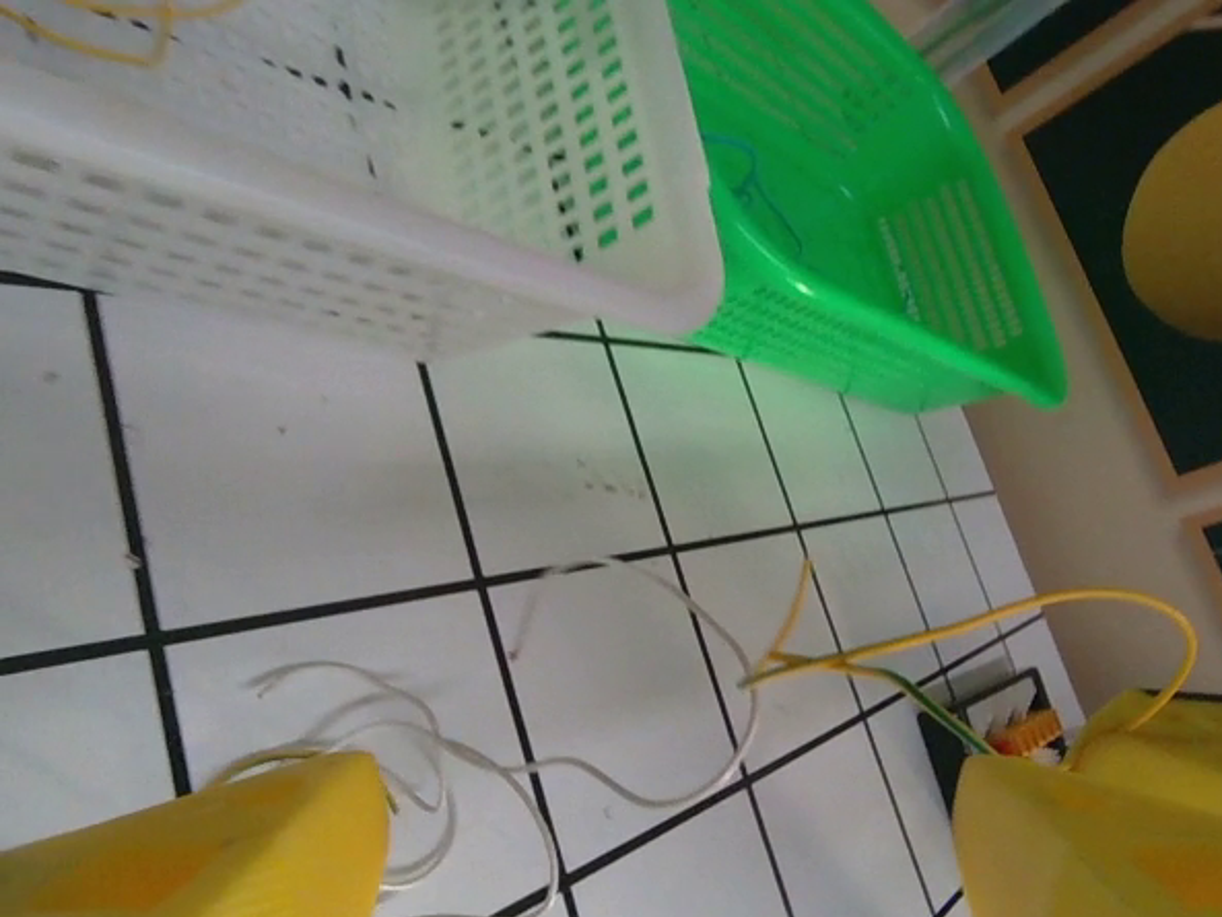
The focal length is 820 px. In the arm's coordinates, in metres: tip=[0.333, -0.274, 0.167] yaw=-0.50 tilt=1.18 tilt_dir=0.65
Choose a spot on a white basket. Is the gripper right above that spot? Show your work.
White basket: pixel (423, 176)
Spot straight below the gripper: (196, 891)
Error right in the picture: about 0.008 m
Error up in the picture: about 0.252 m
Picture right, in the arm's axes = (cos(yaw), sin(yaw)) = (cos(-0.50), sin(-0.50)) = (0.878, -0.479)
Picture up, in the arm's axes = (-sin(yaw), cos(yaw)) = (0.479, 0.878)
Move = error right * picture right + error up * picture up = 0.008 * (0.878, -0.479) + 0.252 * (0.479, 0.878) = (0.128, 0.217) m
Target = tip + move = (0.333, -0.274) + (0.128, 0.217) = (0.461, -0.057) m
Length of the move = sqrt(0.128^2 + 0.217^2) = 0.252 m
Lined up (within 0.02 m)? 0.252 >= 0.02, so no
